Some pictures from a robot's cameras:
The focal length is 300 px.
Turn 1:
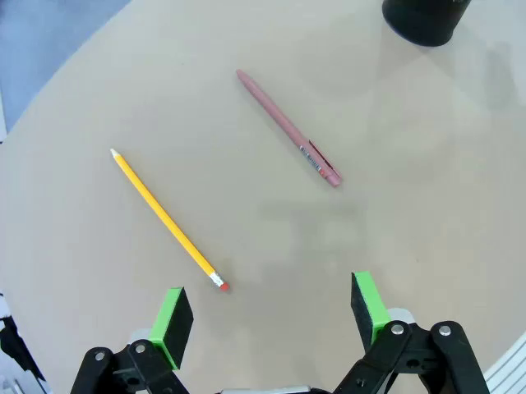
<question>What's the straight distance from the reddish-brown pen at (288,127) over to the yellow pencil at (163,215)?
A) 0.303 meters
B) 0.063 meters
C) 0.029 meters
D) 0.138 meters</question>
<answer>D</answer>
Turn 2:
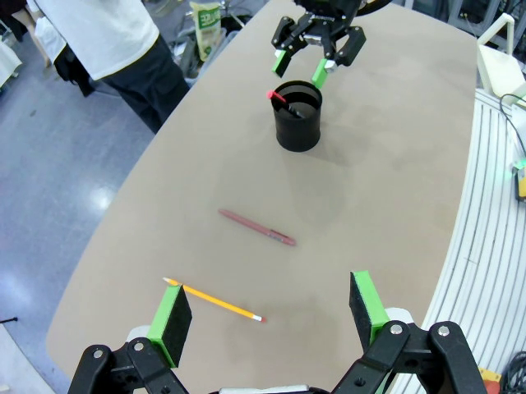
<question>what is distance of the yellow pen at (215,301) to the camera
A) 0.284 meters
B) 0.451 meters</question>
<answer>B</answer>
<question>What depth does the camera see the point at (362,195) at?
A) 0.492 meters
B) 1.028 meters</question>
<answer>A</answer>
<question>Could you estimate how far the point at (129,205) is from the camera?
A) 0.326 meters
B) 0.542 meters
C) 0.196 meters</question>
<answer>B</answer>
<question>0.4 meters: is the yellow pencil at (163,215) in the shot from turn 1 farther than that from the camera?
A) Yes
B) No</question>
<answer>B</answer>
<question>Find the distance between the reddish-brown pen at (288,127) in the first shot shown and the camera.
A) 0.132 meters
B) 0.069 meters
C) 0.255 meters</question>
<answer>C</answer>
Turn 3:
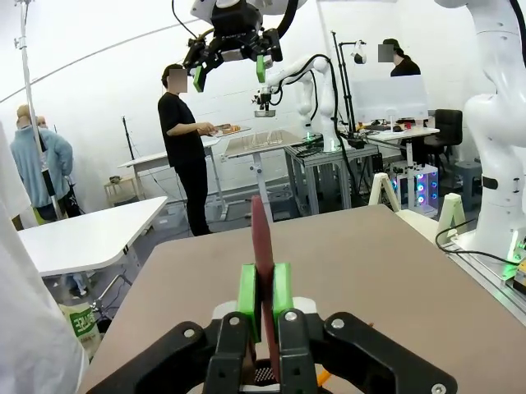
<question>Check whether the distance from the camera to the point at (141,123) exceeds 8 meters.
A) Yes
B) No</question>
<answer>B</answer>
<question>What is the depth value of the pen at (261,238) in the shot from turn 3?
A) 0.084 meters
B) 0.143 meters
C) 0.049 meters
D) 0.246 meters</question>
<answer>B</answer>
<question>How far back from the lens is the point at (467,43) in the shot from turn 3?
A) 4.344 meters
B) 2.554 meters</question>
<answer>B</answer>
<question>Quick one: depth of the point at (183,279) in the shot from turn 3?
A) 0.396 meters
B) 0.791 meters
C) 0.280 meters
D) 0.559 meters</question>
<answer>D</answer>
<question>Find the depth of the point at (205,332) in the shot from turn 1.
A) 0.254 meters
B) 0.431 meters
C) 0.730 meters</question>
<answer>A</answer>
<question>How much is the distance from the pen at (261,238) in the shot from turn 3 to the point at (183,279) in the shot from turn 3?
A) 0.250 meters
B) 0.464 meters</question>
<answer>B</answer>
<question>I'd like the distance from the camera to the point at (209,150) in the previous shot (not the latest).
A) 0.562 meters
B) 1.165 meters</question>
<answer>A</answer>
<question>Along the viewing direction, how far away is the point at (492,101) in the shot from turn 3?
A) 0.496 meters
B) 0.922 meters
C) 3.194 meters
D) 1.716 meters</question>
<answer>A</answer>
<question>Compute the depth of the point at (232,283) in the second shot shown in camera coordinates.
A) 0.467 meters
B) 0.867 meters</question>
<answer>A</answer>
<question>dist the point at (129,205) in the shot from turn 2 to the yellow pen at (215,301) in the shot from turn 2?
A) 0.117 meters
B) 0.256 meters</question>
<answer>B</answer>
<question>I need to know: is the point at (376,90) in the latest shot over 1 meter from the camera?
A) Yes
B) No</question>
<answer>A</answer>
